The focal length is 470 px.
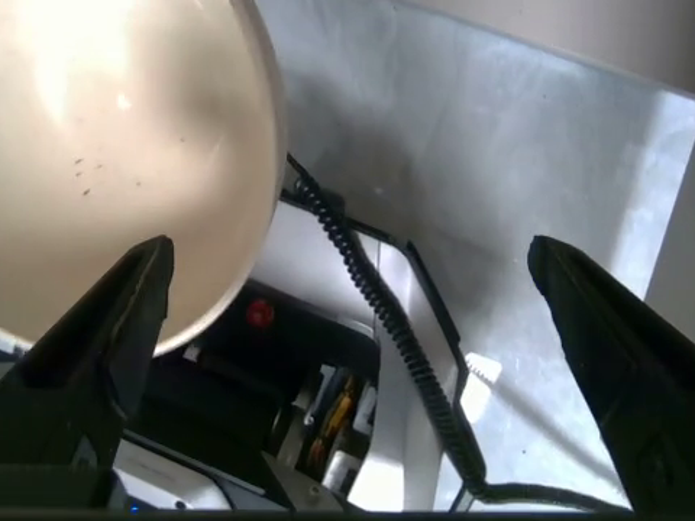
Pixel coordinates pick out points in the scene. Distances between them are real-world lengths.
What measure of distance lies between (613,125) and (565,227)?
0.15 m

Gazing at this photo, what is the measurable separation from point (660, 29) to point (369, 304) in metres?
0.43

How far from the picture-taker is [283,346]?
527 millimetres

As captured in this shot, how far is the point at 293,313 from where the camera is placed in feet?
1.68

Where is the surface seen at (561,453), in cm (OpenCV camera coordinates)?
(32.8, 29.9, 75.3)

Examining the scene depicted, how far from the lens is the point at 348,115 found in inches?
27.43

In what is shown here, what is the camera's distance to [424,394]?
499mm

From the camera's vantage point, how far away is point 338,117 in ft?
2.29

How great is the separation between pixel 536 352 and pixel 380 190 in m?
0.34

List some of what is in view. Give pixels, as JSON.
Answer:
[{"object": "bowl", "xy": [47, 130]}]

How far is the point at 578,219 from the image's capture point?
2.264ft

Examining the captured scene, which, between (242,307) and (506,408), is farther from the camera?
(506,408)

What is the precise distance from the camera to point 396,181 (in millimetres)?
708

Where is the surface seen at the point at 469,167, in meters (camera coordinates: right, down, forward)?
(0.174, -0.134, 0.693)

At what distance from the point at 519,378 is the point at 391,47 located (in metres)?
0.52

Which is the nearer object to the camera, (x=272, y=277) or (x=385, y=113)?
(x=272, y=277)

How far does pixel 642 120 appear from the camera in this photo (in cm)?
65.7
